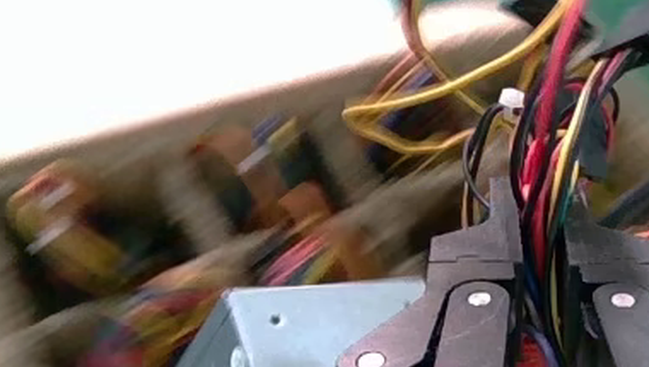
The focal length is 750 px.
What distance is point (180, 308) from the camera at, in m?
0.389 m
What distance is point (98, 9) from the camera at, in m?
0.814 m
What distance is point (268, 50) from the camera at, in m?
0.805 m
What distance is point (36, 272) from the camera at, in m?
0.422 m
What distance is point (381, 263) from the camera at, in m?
0.433 m
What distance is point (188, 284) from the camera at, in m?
0.389 m
